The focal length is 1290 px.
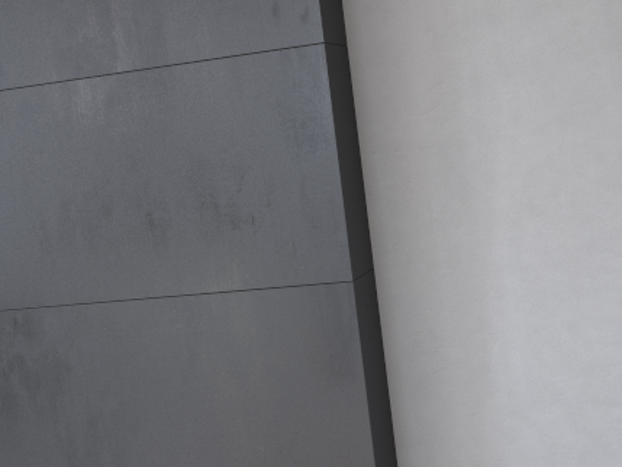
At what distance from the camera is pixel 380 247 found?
14.0ft

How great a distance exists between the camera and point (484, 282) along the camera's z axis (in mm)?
4195

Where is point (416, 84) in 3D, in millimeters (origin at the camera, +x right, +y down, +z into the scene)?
(340, -481, 4182)

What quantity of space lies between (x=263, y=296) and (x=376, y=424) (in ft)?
1.75

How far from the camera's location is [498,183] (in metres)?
4.15

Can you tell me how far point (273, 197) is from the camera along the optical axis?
4.00 meters

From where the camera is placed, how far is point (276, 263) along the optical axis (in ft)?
13.2

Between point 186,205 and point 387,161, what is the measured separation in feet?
2.23

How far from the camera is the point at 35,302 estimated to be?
13.9 feet

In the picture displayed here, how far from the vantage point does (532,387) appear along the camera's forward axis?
13.8ft

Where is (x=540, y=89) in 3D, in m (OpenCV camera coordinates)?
(0.71, -0.45, 4.09)

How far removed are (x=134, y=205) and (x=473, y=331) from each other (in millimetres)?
1170

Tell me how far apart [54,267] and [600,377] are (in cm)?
179

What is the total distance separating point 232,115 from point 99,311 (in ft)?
2.60

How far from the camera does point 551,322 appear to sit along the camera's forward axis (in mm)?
4156

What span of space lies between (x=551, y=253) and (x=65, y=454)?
5.65 feet

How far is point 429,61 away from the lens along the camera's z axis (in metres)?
4.16

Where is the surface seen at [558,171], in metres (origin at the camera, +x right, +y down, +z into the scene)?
(0.77, -0.19, 4.10)
